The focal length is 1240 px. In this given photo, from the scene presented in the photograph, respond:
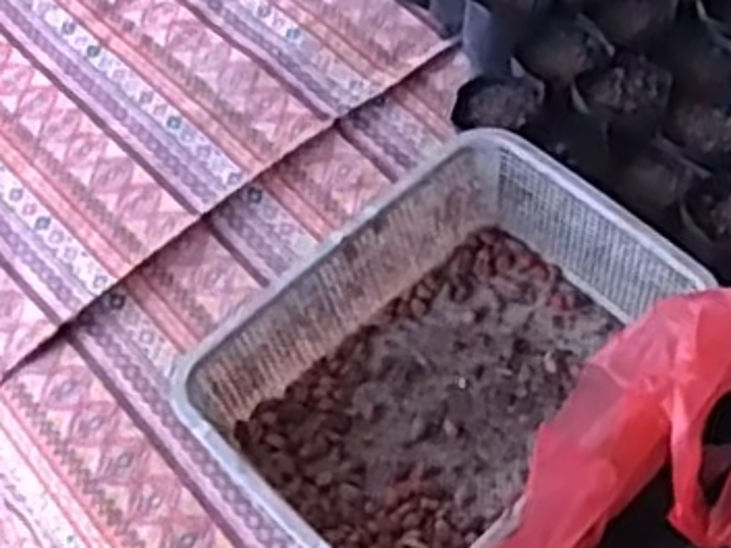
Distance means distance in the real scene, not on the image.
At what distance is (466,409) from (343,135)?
0.857ft

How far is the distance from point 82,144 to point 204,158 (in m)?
0.103

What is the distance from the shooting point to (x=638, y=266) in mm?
767

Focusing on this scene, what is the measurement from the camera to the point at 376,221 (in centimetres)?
81.1

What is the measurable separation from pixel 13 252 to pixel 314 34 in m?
0.296

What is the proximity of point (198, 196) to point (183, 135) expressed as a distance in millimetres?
67

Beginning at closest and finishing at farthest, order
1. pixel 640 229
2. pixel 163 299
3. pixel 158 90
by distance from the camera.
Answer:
pixel 640 229
pixel 163 299
pixel 158 90

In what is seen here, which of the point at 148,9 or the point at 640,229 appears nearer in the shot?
the point at 640,229

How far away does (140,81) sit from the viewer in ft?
3.319

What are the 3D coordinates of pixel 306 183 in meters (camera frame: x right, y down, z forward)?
(-0.044, -0.067, 0.929)

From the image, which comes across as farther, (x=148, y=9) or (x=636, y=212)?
(x=148, y=9)

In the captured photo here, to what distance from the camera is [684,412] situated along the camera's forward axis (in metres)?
0.647

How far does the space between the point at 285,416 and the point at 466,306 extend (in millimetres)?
144

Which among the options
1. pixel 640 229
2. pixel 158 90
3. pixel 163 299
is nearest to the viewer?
pixel 640 229

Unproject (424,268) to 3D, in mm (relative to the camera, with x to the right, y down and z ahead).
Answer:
(41, -4, 856)

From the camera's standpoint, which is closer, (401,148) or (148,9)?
(401,148)

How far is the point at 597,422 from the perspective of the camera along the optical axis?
26.31 inches

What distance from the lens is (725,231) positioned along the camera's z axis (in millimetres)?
774

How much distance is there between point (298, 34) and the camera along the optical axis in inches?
40.13

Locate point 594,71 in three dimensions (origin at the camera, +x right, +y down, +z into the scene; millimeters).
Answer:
(162, -143, 872)

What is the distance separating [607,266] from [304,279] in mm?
196

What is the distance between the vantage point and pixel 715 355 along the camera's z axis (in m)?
0.642

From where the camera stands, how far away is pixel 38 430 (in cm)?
83.9
